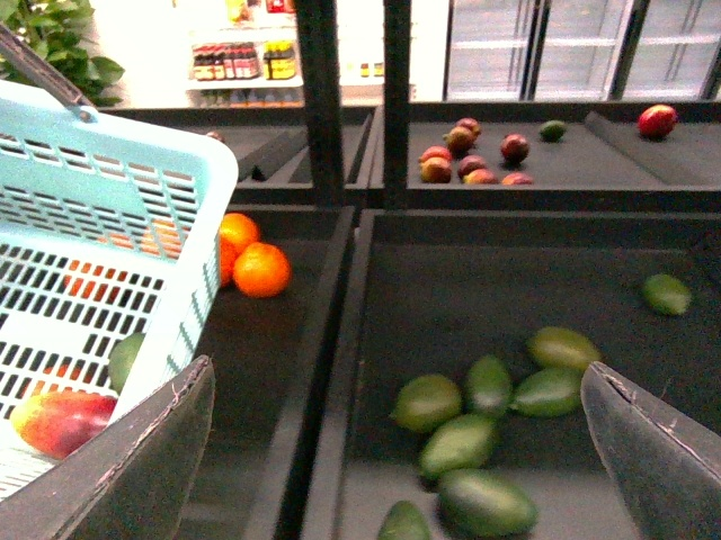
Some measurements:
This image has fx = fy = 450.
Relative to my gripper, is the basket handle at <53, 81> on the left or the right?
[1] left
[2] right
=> 1
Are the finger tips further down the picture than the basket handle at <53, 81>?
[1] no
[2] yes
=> 2
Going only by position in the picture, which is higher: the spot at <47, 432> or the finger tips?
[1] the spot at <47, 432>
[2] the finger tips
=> 2
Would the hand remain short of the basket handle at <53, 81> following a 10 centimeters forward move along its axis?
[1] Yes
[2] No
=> 1
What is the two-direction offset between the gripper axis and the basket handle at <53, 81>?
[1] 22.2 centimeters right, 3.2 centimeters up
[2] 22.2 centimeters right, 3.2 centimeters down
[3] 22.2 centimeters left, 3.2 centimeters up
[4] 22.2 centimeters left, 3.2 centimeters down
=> 3
